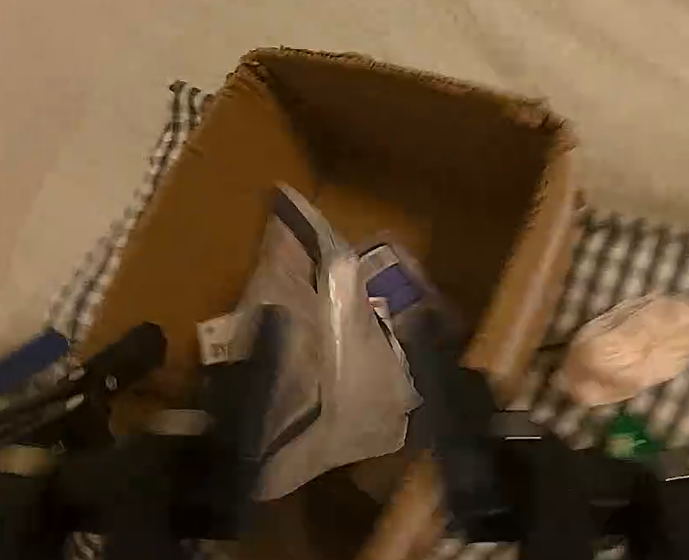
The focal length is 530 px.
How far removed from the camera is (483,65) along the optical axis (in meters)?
0.418

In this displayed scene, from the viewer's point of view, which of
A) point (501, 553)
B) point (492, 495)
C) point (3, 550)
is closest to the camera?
point (3, 550)

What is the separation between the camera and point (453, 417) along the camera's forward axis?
0.092 m

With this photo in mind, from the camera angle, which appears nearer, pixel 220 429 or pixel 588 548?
pixel 588 548

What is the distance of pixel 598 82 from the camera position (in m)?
0.360

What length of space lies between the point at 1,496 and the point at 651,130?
402 millimetres

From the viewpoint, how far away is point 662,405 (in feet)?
0.892

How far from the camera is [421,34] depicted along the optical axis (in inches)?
18.23

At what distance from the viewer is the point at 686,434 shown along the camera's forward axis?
259 mm

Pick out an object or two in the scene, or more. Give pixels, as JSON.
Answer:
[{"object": "crumpled white wad", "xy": [637, 349]}]

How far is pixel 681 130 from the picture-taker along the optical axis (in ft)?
1.030

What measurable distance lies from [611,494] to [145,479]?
0.231 feet

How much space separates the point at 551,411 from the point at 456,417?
0.798ft

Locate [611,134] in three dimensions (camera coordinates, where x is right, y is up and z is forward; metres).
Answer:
(0.195, 0.099, 0.342)

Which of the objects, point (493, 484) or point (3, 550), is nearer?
point (3, 550)

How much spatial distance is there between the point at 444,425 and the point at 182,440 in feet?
0.148

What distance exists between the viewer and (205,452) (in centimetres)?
8.4

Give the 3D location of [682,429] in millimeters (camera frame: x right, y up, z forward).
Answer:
(197, -98, 261)
